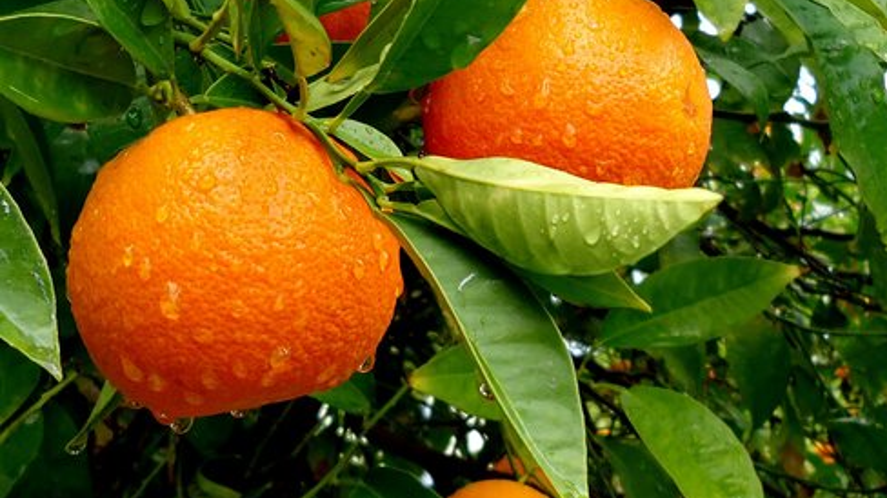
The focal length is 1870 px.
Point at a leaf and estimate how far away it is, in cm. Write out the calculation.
Location: (557, 215)
Endpoints: (418, 179), (695, 222)
Size in pixels = √((695 - 418)² + (222 - 179)²) = 280 px
Actual size ≈ 6.1 cm
Depth = focal length × actual size / size in pixels = 1870 × 6.1 / 280 = 40.7 cm
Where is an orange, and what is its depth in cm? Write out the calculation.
Location: (228, 268)
Endpoints: (68, 271), (398, 268)
Size in pixels = √((398 - 68)² + (271 - 268)²) = 330 px
Actual size ≈ 7.5 cm
Depth = focal length × actual size / size in pixels = 1870 × 7.5 / 330 = 42.5 cm
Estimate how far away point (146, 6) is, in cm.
45.5
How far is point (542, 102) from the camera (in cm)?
45.5
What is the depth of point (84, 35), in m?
0.462
